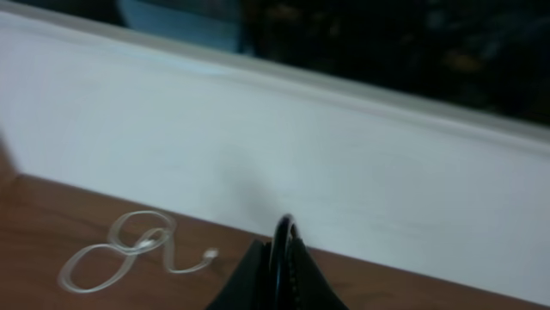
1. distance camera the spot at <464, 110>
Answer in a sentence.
The spot at <464, 110> sits 44.2 centimeters from the camera.
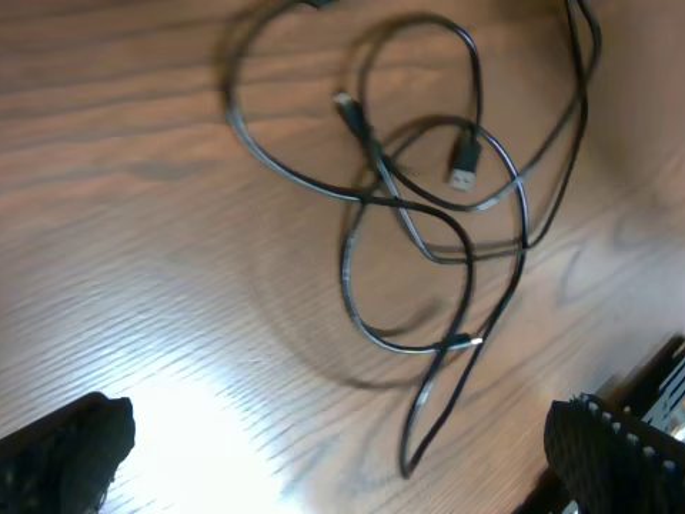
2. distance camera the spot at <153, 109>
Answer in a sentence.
The spot at <153, 109> sits 20.5 centimeters from the camera.
